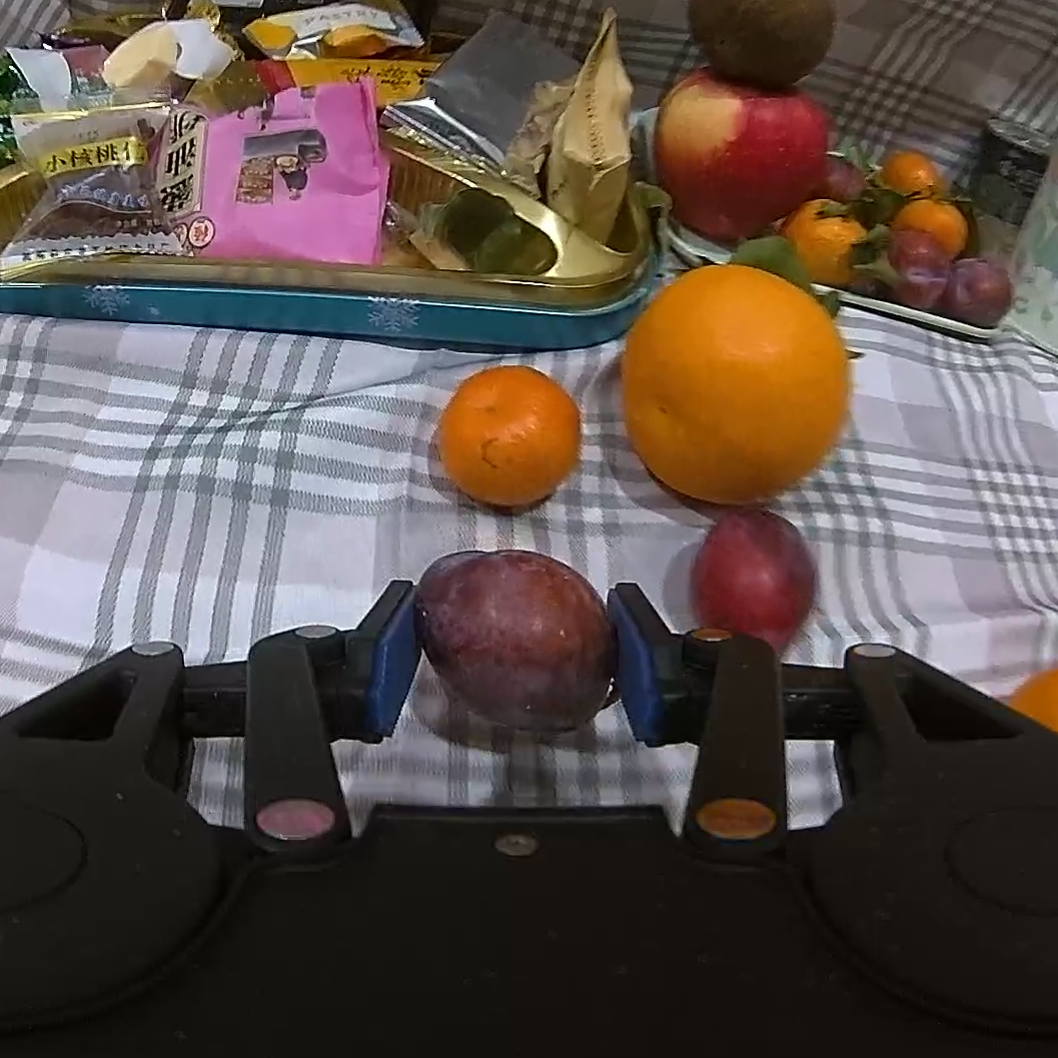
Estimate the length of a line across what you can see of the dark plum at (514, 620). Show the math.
True size ≈ 3.5 cm
Edge pixels: (514, 550), (514, 730)
Size in the image = 730 - 550 = 180 px
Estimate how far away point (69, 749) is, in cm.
6.2
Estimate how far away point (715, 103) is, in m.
0.271
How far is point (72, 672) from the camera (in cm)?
15.8
